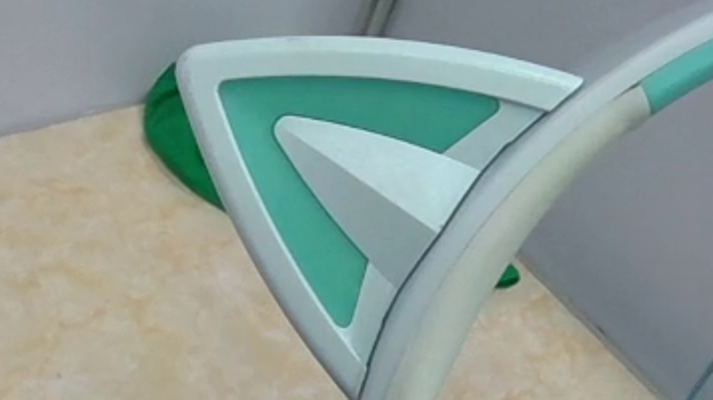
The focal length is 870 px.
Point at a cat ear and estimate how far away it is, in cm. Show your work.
Location: (355, 171)
Edges: (195, 48), (444, 223)
Size in pixels = sqrt((444 - 195)^2 + (223 - 48)^2) = 304 px
Real size ≈ 3.9 cm
Distance from the camera = focal length * real size / size in pixels = 870 * 3.9 / 304 = 11.2 cm
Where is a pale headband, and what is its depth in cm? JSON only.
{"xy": [455, 283], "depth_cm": 11.7}
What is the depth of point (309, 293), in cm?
12.0
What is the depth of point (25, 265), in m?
0.685
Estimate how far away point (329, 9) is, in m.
0.944
